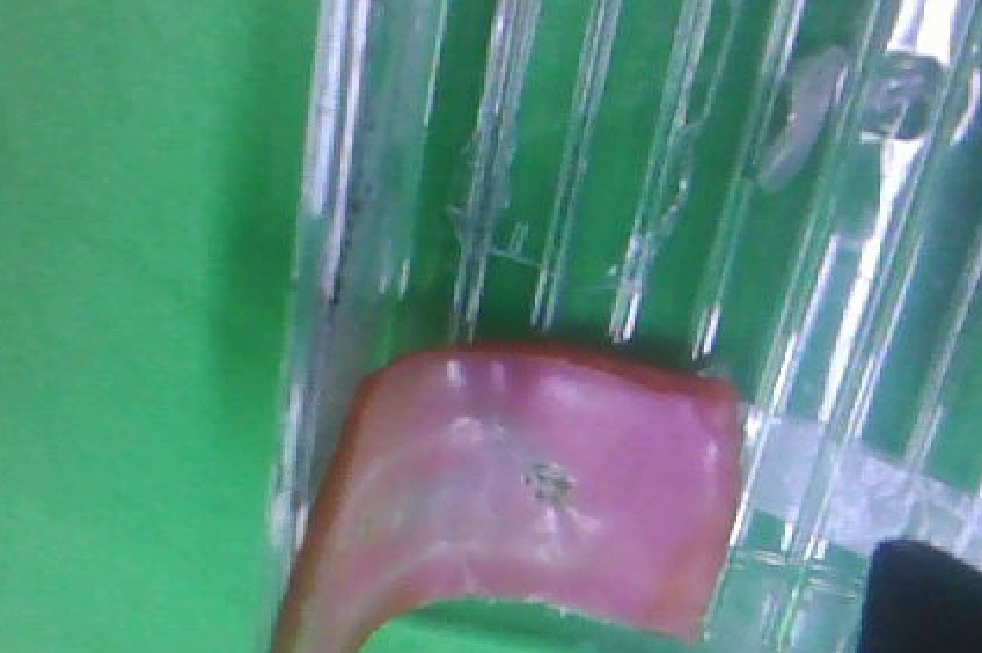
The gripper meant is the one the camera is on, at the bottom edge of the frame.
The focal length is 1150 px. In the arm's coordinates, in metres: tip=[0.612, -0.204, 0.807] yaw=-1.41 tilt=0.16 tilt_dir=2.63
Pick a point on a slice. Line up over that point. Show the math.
Slice: pixel (526, 473)
Where the gripper would land: (419, 423)
Error right in the picture ≈ 0.016 m
Error up in the picture ≈ -0.010 m
Picture right, in the arm's axes = (cos(yaw), sin(yaw)) = (cos(-1.41), sin(-1.41)) = (0.160, -0.987)
Picture up, in the arm's axes = (-sin(yaw), cos(yaw)) = (0.987, 0.160)
Move = error right · picture right + error up · picture up = 0.016 · (0.160, -0.987) + (-0.010) · (0.987, 0.160) = (-0.007, -0.017) m
New position = tip + move = (0.612, -0.204) + (-0.007, -0.017) = (0.605, -0.221) m
Length of the move = √((-0.007)² + (-0.017)²) = 0.018 m
Lined up before the move (within 0.02 m)? 0.018 < 0.02, so yes
